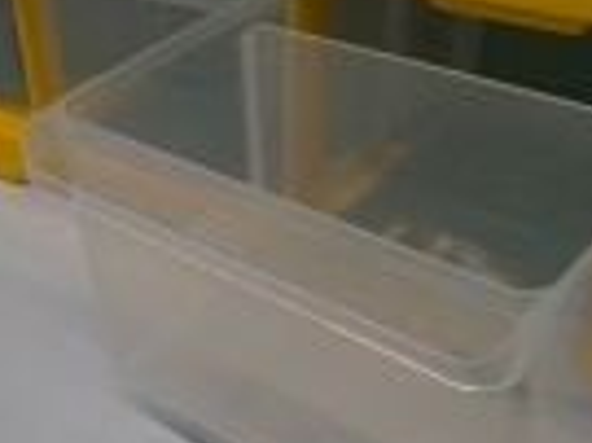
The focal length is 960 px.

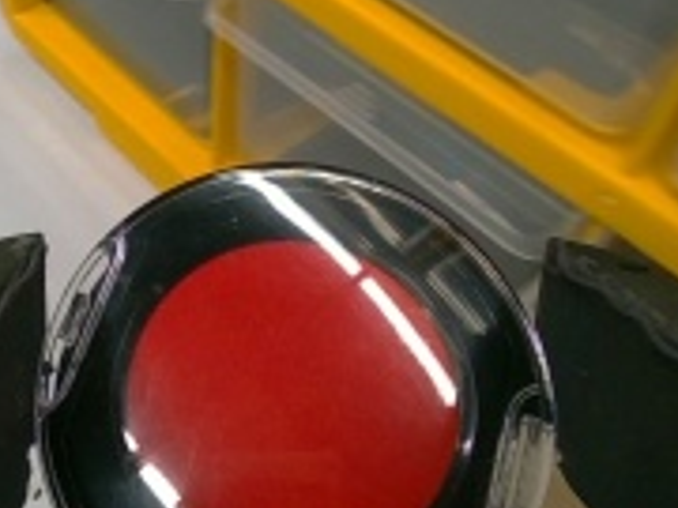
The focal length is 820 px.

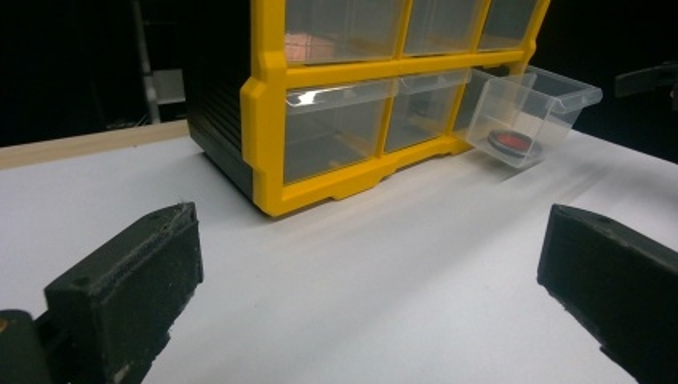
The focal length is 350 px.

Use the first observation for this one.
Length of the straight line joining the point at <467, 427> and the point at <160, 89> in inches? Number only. 4
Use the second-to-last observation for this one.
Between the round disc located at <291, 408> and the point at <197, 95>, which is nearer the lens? round disc located at <291, 408>
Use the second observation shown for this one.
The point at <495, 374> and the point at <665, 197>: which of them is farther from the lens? point at <665, 197>
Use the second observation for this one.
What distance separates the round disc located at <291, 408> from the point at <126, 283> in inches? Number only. 1
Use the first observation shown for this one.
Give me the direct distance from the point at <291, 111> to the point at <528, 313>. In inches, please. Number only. 5
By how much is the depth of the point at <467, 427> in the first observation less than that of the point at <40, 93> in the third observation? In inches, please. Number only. 30
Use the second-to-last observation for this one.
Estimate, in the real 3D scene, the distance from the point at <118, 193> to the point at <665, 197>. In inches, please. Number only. 8
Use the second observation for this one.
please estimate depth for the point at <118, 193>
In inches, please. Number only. 12
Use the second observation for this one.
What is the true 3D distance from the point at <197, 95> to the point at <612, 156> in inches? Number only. 6
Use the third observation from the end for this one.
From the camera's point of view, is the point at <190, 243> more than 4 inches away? Yep
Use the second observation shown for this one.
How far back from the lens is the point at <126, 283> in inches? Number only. 3
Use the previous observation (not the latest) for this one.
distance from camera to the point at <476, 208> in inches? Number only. 7
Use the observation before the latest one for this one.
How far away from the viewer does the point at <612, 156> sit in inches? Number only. 7
